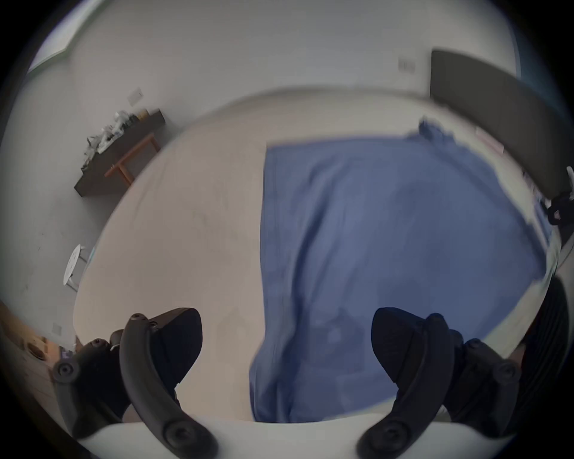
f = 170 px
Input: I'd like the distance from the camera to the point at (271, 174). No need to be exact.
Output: Roughly 33cm
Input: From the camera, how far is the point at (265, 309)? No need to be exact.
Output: Roughly 18cm
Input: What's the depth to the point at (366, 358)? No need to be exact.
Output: Roughly 13cm
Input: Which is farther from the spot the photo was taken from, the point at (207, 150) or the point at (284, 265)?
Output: The point at (207, 150)
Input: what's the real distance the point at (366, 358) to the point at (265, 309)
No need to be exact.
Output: Roughly 13cm
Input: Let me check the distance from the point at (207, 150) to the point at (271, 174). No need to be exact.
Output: Roughly 34cm
